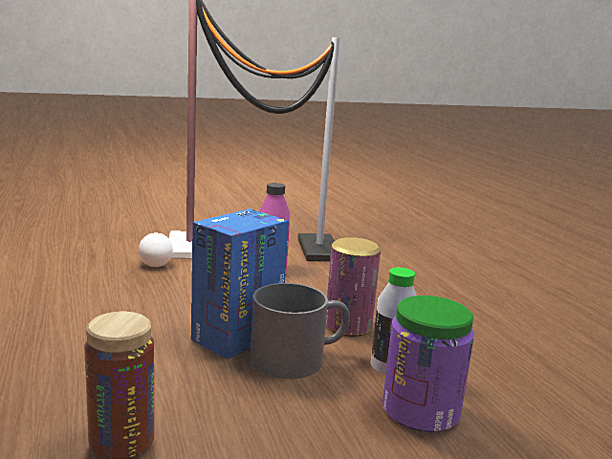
viewer distance to the jar @ <427, 362>	62 cm.
the ball @ <155, 250> distance from viewpoint	100 cm.
the can @ <353, 283> camera depth	82 cm.
Euclidean distance the ball @ <155, 250> to the can @ <353, 283>	36 cm.
